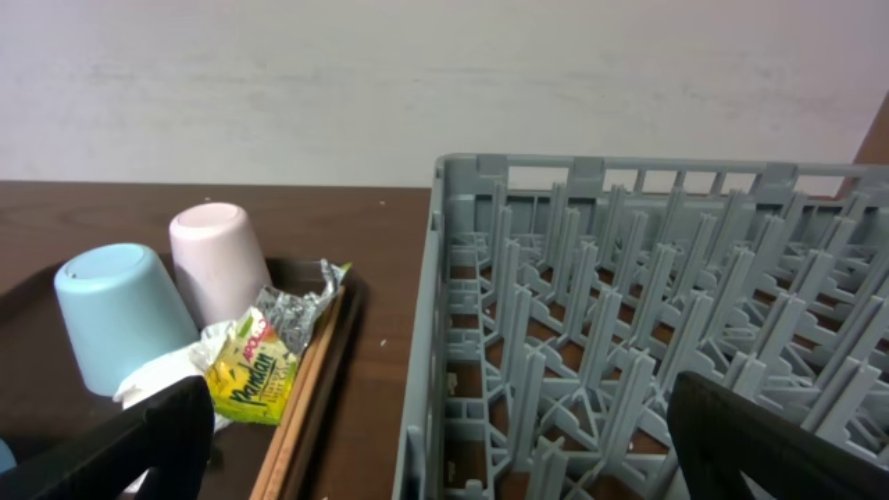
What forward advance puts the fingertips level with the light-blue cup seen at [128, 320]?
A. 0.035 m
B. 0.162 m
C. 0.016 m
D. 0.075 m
B
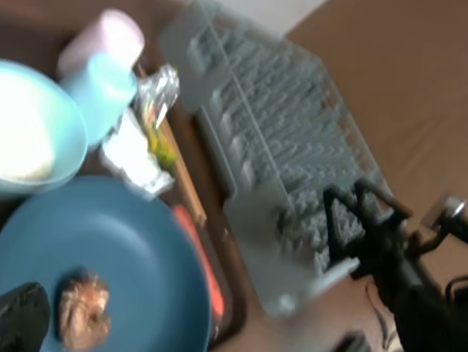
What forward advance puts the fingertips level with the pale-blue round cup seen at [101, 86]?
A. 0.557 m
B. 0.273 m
B
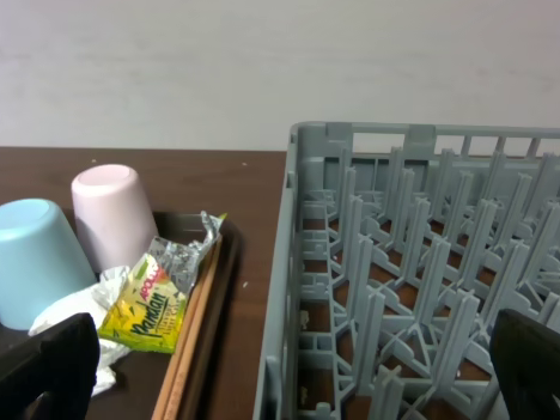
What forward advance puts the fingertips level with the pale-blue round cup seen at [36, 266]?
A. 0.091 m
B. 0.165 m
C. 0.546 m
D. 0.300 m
B
